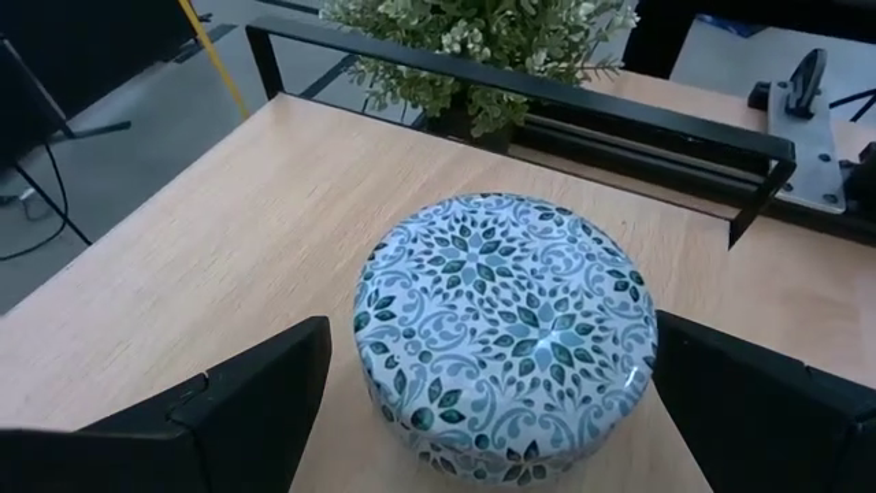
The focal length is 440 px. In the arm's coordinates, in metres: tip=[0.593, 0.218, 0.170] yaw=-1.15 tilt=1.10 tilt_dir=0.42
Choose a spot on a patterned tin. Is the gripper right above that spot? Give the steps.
Patterned tin: at (508, 336)
Spot straight below the gripper: (482, 328)
Gap right in the image ≈ 0.002 m
Gap up in the image ≈ -0.017 m
Image right, in the arm's axes = (cos(yaw), sin(yaw)) = (cos(-1.15), sin(-1.15)) = (0.408, -0.913)
Image up, in the arm's axes = (-sin(yaw), cos(yaw)) = (0.913, 0.408)
Move = gap right × image right + gap up × image up = 0.002 × (0.408, -0.913) + (-0.017) × (0.913, 0.408) = (-0.015, -0.009) m
Goal = tip + move = (0.593, 0.218) + (-0.015, -0.009) = (0.578, 0.209) m
Distance to move = √((-0.015)² + (-0.009)²) = 0.017 m
Lined up (within 0.02 m)? 0.017 < 0.02, so yes
